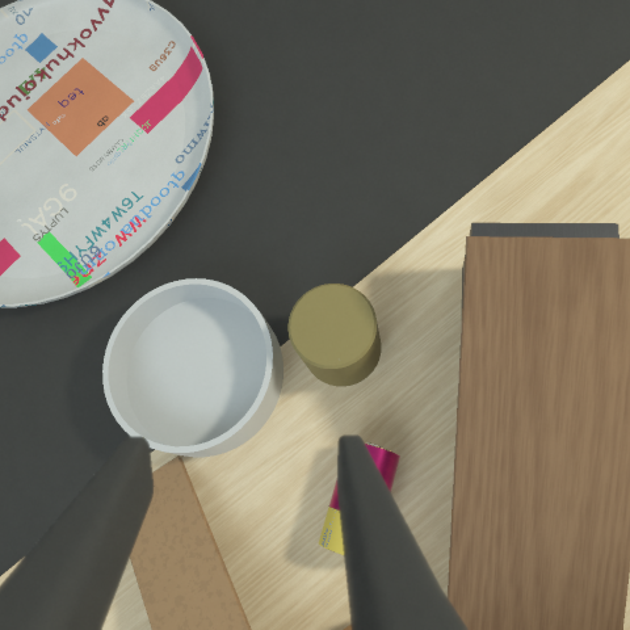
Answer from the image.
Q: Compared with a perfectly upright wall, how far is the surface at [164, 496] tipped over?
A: 73 degrees
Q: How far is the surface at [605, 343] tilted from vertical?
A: 62 degrees
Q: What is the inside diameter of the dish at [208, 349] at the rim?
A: 8.4 centimeters
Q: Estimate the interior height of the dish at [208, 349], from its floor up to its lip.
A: 2.2 centimeters
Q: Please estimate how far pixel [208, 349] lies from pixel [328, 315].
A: 8.0 centimeters
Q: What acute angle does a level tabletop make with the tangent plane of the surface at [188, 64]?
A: 23 degrees
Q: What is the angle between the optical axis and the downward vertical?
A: 19 degrees
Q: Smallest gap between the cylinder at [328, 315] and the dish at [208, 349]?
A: 1.1 centimeters
